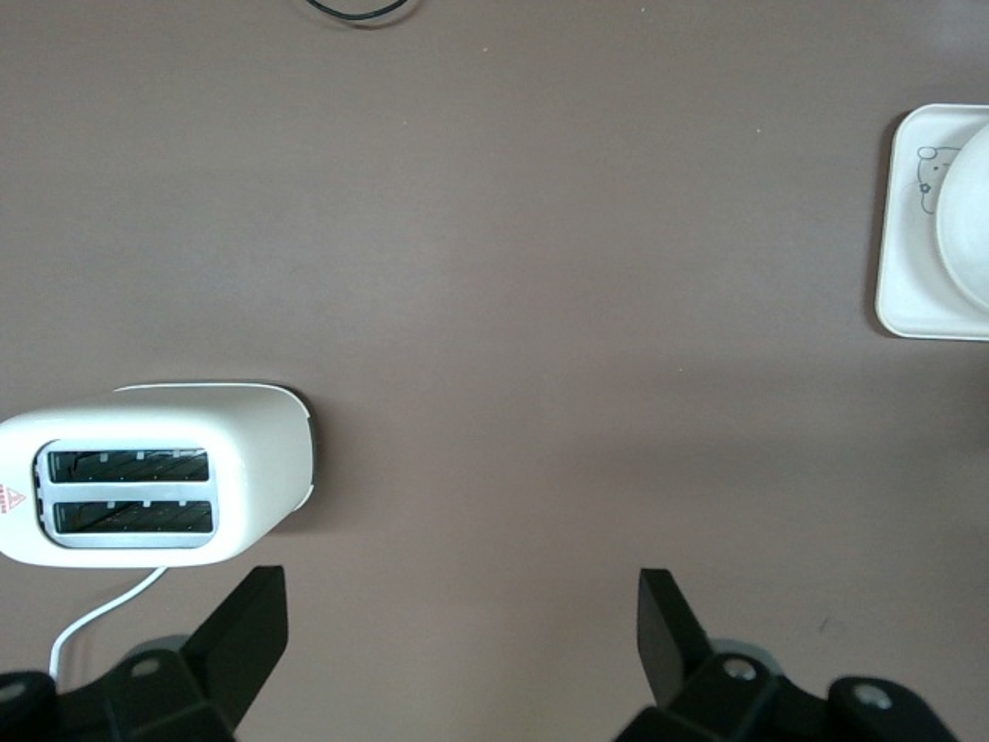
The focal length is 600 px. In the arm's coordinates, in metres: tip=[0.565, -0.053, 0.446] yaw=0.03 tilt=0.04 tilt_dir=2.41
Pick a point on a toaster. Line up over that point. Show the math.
Toaster: at (147, 487)
Going straight down, the gripper lands at: (501, 410)
Gap right in the image ~ -0.287 m
Gap up in the image ~ -0.042 m
Image right, in the arm's axes = (cos(yaw), sin(yaw)) = (cos(0.03), sin(0.03)) = (1.000, 0.030)
Image up, in the arm's axes = (-sin(yaw), cos(yaw)) = (-0.030, 1.000)
Move = gap right * image right + gap up * image up = -0.287 * (1.000, 0.030) + (-0.042) * (-0.030, 1.000) = (-0.286, -0.051) m
Target = tip + move = (0.565, -0.053) + (-0.286, -0.051) = (0.279, -0.104) m
Length of the move = sqrt((-0.286)**2 + (-0.051)**2) = 0.291 m
Lined up before moving (within 0.02 m)? 0.291 >= 0.02, so no
